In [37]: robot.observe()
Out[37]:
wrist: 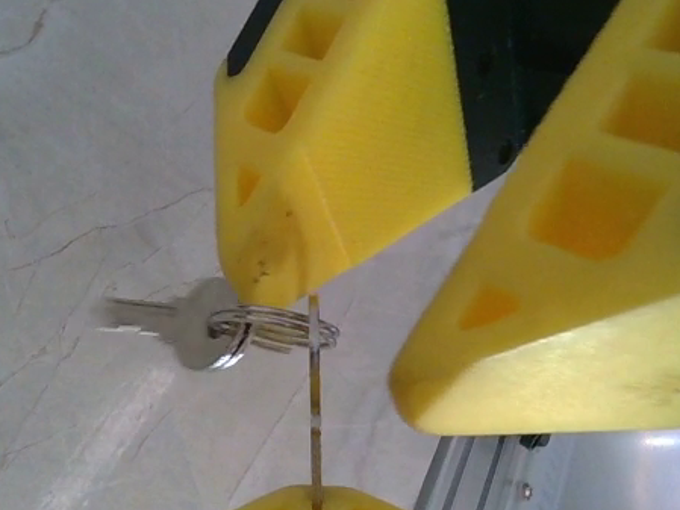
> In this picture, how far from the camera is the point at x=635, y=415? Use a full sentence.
Measured from the camera, the point at x=635, y=415 is 6.9 centimetres away.
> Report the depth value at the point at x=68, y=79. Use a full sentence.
Measured from the camera, the point at x=68, y=79 is 16.7 centimetres away.
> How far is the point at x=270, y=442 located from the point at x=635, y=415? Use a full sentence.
The 3D distance between the point at x=270, y=442 and the point at x=635, y=415 comes to 15.4 centimetres.
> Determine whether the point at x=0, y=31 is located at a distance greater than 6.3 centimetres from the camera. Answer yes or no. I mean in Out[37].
Yes.
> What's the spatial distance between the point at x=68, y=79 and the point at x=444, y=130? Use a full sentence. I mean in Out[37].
The point at x=444, y=130 lies at a distance from the point at x=68, y=79 of about 11.4 centimetres.
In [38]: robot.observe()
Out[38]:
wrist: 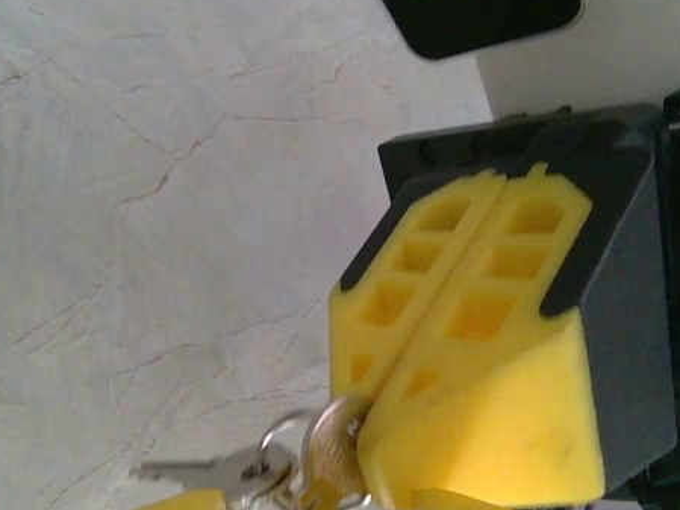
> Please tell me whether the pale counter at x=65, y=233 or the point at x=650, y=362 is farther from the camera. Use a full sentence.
Between the pale counter at x=65, y=233 and the point at x=650, y=362, the object deeper in the scene is the pale counter at x=65, y=233.
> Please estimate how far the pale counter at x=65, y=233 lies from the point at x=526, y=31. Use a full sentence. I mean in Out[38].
Measured in 3D, the distance from the pale counter at x=65, y=233 to the point at x=526, y=31 is 13.1 centimetres.
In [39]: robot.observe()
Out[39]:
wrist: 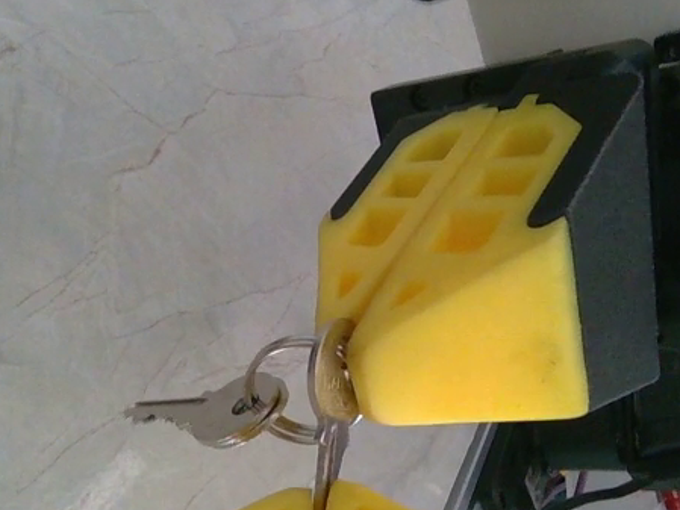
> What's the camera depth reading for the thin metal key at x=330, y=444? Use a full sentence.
Seen from the camera, the thin metal key at x=330, y=444 lies at a depth of 8.9 centimetres.
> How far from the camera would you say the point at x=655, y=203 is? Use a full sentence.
The point at x=655, y=203 is at a depth of 12.4 centimetres.
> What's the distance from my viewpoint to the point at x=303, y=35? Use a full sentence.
The scene depth at the point at x=303, y=35 is 30.0 centimetres.
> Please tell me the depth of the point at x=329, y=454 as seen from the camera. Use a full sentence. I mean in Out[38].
The range from the camera to the point at x=329, y=454 is 8.7 centimetres.
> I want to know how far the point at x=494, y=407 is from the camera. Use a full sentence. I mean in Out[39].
The point at x=494, y=407 sits 9.3 centimetres from the camera.
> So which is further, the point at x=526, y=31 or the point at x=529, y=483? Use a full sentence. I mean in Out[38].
As for the point at x=526, y=31 and the point at x=529, y=483, the farther away is the point at x=526, y=31.
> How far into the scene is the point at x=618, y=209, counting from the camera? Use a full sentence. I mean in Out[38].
The depth of the point at x=618, y=209 is 9.7 centimetres.
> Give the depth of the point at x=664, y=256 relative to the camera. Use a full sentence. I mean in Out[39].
The scene depth at the point at x=664, y=256 is 13.1 centimetres.
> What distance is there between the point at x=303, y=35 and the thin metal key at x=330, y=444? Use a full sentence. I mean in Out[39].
The thin metal key at x=330, y=444 lies at a distance from the point at x=303, y=35 of about 25.2 centimetres.
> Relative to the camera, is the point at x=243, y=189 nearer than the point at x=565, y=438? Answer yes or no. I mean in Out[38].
No.
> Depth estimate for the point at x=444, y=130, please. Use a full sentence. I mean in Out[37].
The range from the camera to the point at x=444, y=130 is 11.2 centimetres.
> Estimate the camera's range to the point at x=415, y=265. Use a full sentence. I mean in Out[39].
From the lens, the point at x=415, y=265 is about 9.4 centimetres away.
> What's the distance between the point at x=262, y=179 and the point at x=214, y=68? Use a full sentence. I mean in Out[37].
The distance from the point at x=262, y=179 to the point at x=214, y=68 is 13.9 centimetres.
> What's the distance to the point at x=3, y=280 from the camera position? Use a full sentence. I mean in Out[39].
As far as I can tell, the point at x=3, y=280 is 15.5 centimetres from the camera.
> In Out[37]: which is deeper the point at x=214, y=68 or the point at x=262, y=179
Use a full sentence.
Of the point at x=214, y=68 and the point at x=262, y=179, the one sitting further away is the point at x=214, y=68.
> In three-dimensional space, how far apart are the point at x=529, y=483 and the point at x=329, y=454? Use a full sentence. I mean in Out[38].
A straight line from the point at x=529, y=483 to the point at x=329, y=454 would be 3.1 centimetres long.
